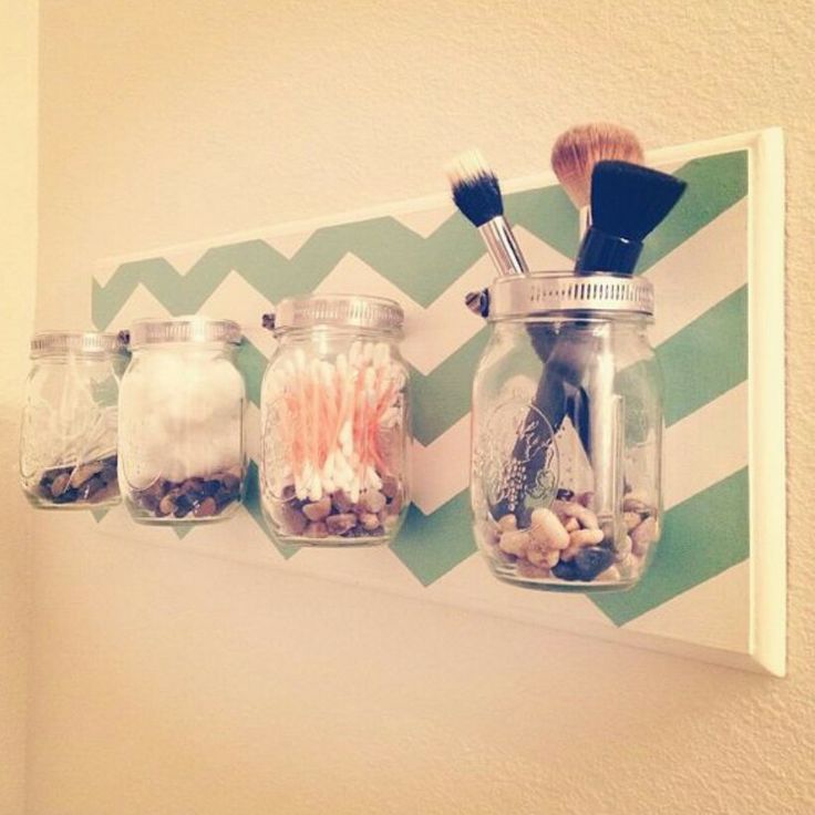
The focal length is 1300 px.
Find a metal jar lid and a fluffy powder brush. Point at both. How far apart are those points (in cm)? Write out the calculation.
Metal jar lid: pixel (569, 295), depth: about 52.4 cm
Fluffy powder brush: pixel (587, 157), depth: about 54.6 cm
Gap across the image: about 6.1 cm
Depth gap = 54.6 - 52.4 = 2.2 cm
Straight-line distance = sqrt(gap across the image^2 + depth gap^2) = sqrt(6.1^2 + 2.2^2) = 6.5 cm
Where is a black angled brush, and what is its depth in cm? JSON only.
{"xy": [577, 340], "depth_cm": 53.4}
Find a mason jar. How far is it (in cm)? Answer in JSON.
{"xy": [568, 432], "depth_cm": 52.4}
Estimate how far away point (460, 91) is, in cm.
65.3
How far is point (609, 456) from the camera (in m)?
0.525
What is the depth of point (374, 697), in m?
0.684
